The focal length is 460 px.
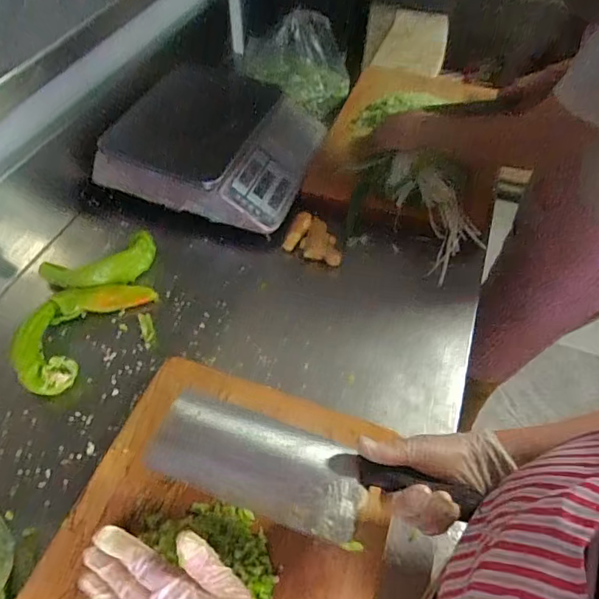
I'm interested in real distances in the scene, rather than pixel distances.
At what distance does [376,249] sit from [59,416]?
1.797ft

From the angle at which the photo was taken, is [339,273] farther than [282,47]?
No

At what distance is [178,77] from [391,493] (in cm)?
71.0

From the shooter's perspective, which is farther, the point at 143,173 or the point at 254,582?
the point at 143,173

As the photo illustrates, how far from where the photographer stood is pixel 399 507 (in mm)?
423

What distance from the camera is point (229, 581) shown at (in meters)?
0.372

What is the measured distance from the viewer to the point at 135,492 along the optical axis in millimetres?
542

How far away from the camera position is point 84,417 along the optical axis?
2.073ft

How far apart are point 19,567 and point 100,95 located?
691 millimetres

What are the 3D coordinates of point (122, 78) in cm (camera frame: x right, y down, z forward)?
(-29.2, -36.6, 76.8)

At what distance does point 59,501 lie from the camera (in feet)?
1.899

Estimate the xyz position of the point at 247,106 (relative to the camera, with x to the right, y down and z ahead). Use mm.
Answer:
(-89, -331, 793)

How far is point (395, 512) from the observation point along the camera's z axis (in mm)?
423

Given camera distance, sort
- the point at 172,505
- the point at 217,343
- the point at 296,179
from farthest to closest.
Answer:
the point at 296,179
the point at 217,343
the point at 172,505

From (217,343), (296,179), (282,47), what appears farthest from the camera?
(282,47)

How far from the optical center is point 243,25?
1044 millimetres

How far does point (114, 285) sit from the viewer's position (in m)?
0.736

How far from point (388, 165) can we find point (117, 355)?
0.541 metres

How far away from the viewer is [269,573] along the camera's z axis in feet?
1.612

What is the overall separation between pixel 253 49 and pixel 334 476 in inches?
38.97

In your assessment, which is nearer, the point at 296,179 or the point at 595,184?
the point at 595,184

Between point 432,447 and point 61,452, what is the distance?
0.467 metres

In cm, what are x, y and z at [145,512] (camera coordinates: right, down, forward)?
(-17.3, 24.1, 52.8)
